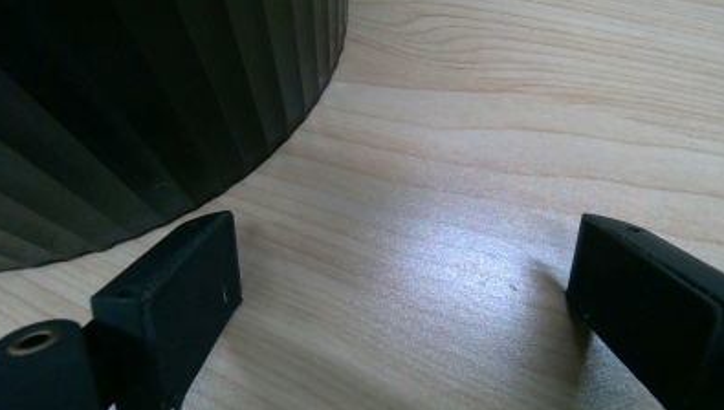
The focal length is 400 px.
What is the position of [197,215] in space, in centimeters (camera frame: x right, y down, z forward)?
(-4.2, 0.3, 10.2)

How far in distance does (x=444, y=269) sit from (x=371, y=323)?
0.023m

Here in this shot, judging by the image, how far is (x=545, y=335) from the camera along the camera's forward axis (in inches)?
3.72

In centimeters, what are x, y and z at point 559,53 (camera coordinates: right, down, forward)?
(7.0, -5.4, 13.9)

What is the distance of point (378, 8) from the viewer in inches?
6.00

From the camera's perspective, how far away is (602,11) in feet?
0.493

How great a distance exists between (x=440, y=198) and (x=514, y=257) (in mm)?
25

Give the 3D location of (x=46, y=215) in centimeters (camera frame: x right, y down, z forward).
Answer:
(-6.6, 0.2, 8.4)

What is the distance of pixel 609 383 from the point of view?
0.089 meters

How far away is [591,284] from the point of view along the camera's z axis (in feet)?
0.243

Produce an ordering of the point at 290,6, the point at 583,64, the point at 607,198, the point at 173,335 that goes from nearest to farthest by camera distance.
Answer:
the point at 173,335 < the point at 290,6 < the point at 607,198 < the point at 583,64

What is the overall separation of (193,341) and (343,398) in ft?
0.122

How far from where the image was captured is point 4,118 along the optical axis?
0.061 m

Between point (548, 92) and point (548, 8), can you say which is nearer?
point (548, 92)

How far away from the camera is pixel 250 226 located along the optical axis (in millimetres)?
109

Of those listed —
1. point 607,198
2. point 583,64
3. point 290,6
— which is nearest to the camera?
point 290,6

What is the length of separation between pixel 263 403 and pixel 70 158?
63mm

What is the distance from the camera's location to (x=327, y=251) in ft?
0.346

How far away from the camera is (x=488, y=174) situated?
11.6cm

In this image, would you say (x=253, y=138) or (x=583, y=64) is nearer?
(x=253, y=138)

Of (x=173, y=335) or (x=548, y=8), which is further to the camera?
(x=548, y=8)

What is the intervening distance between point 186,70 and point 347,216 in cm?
5.4

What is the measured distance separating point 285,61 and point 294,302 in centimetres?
6.0
